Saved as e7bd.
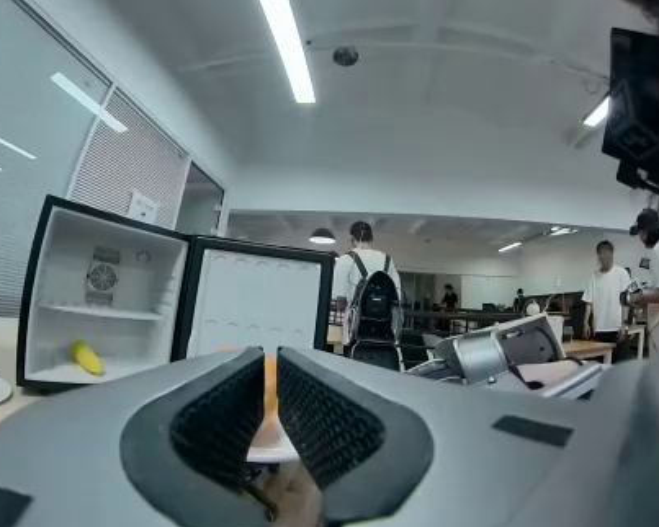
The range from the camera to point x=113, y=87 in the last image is 0.96 meters.
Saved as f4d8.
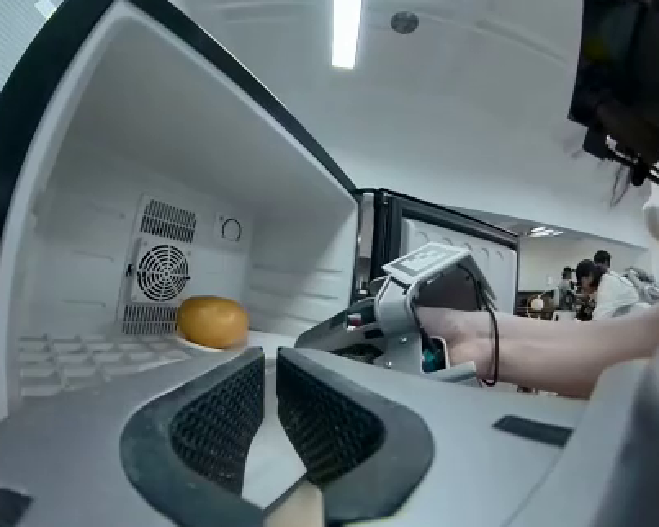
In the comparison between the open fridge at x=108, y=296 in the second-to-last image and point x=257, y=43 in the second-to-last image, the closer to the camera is the open fridge at x=108, y=296 in the second-to-last image.
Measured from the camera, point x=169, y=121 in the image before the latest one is 1.58 meters away.
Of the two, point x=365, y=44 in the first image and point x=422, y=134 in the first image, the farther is point x=422, y=134 in the first image.
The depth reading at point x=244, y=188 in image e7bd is 2.85 meters.
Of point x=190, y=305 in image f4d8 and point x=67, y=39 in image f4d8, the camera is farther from point x=190, y=305 in image f4d8.
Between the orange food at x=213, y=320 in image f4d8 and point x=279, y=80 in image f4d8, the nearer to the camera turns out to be the orange food at x=213, y=320 in image f4d8.
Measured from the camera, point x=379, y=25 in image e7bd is 1.61 meters away.
